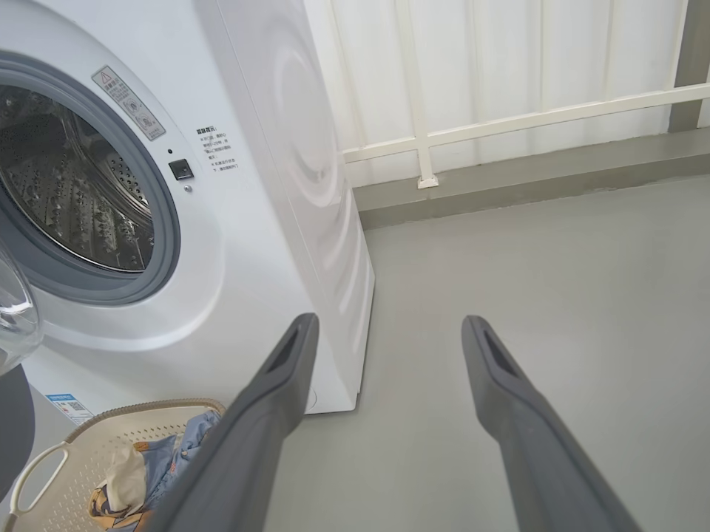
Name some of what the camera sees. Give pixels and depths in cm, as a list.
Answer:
- white railing (572, 111): 103.4 cm

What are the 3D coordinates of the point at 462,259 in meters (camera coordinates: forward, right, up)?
(0.938, 0.281, 0.018)

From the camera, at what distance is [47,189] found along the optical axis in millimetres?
589

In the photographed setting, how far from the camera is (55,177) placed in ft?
1.962

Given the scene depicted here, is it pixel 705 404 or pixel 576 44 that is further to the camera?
pixel 576 44

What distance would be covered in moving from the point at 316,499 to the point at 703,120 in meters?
1.524

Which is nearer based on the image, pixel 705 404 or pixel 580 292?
pixel 705 404

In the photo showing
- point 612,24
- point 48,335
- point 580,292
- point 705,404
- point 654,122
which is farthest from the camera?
point 654,122

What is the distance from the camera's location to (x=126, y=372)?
2.001 feet

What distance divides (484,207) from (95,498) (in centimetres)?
111.7

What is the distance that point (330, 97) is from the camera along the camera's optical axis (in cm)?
114.7

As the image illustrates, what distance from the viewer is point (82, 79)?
37.7 cm

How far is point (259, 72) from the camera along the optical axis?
42.0 cm

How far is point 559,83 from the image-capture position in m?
1.035

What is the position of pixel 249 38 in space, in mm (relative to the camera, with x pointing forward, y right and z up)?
(404, -116, 252)

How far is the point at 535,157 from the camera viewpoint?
3.977 ft

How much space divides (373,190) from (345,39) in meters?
0.471

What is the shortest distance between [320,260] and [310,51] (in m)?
0.367
